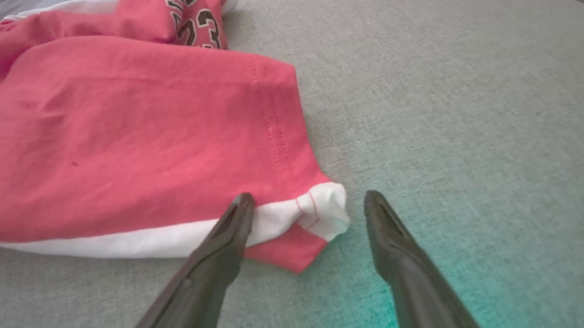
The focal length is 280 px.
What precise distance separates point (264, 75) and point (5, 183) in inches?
4.30

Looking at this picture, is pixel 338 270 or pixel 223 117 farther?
pixel 223 117

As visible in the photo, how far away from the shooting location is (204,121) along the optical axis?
120mm

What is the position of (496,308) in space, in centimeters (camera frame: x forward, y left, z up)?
(8.5, -6.8, -4.8)

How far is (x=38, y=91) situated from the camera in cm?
12.7

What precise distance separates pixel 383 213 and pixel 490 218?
0.048 metres

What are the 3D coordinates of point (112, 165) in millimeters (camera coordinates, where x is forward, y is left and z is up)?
(111, 71, -1)

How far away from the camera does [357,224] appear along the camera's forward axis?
0.346 feet

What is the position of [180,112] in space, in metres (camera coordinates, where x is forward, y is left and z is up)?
(0.121, 0.048, 0.022)

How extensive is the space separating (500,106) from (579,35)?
11.0cm

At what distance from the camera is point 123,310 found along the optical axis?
9.6 centimetres

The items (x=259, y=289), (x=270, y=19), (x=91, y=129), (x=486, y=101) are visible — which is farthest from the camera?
(x=270, y=19)

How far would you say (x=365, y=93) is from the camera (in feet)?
0.488

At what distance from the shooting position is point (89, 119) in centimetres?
11.7

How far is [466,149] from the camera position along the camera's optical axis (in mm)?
120

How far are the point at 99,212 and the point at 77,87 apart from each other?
0.060 m

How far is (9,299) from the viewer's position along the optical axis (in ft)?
0.334

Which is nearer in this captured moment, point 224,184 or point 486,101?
point 224,184

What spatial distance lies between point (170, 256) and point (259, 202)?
0.039 m

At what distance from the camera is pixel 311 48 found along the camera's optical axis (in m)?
0.184

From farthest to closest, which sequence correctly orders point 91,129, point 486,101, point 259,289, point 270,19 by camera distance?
1. point 270,19
2. point 486,101
3. point 91,129
4. point 259,289

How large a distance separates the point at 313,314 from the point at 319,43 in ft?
0.539
